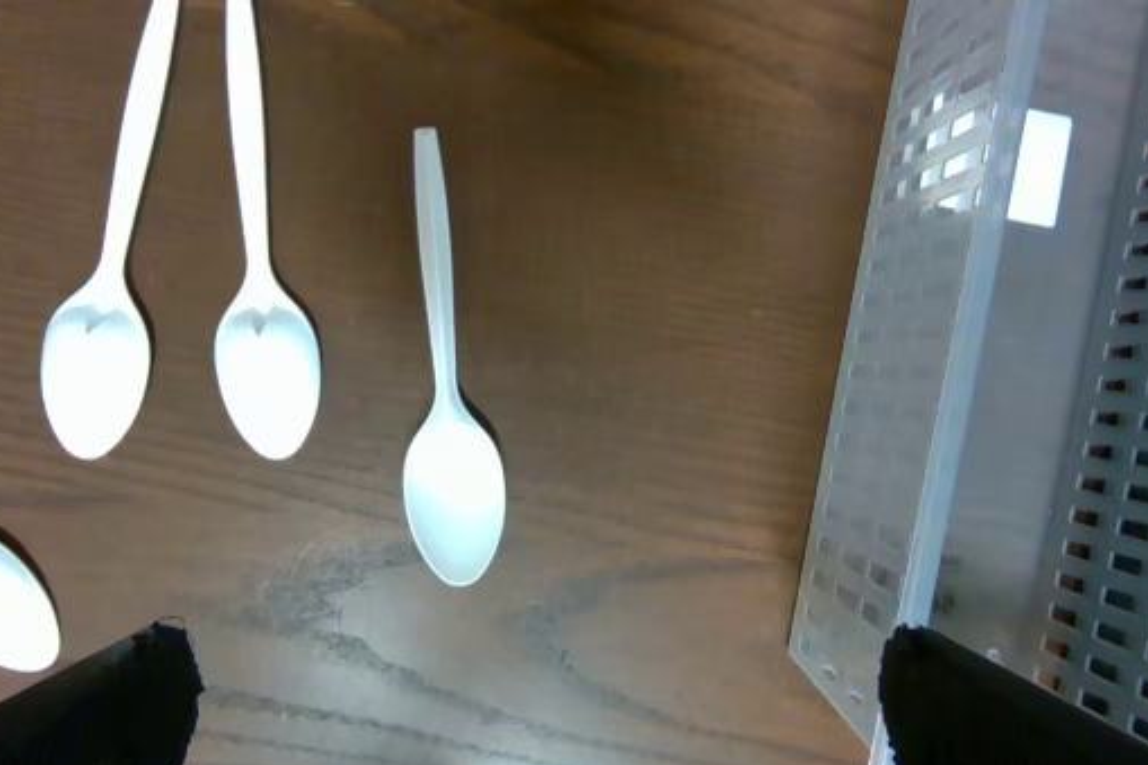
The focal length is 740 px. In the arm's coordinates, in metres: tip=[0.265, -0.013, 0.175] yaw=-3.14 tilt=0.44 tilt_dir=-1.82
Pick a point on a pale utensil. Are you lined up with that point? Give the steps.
Pale utensil: at (452, 459)
Where the gripper would land: (473, 479)
Gap right in the picture: about -0.008 m
Gap up in the picture: about 0.007 m
Picture right, in the arm's axes = (cos(yaw), sin(yaw)) = (cos(-3.14), sin(-3.14)) = (-1.000, -0.002)
Picture up, in the arm's axes = (-sin(yaw), cos(yaw)) = (0.002, -1.000)
Move = gap right * picture right + gap up * picture up = -0.008 * (-1.000, -0.002) + 0.007 * (0.002, -1.000) = (0.008, -0.007) m
Goal = tip + move = (0.265, -0.013) + (0.008, -0.007) = (0.273, -0.020) m
Length of the move = sqrt(0.008^2 + (-0.007)^2) = 0.011 m
Lined up (within 0.02 m)? 0.011 < 0.02, so yes
